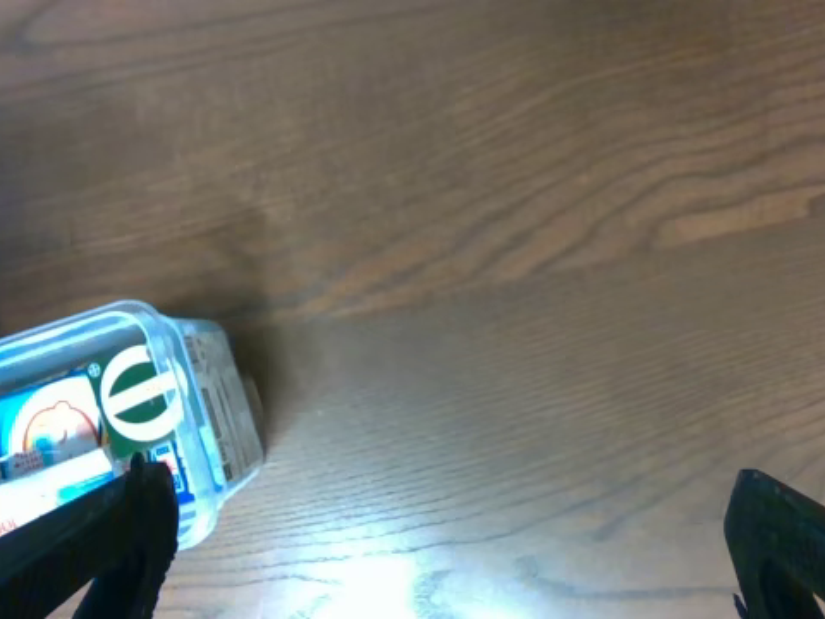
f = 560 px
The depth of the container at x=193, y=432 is 297 mm.
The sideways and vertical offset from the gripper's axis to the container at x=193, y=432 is 139 mm to the left and 113 mm down.
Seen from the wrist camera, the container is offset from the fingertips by 139 mm to the left.
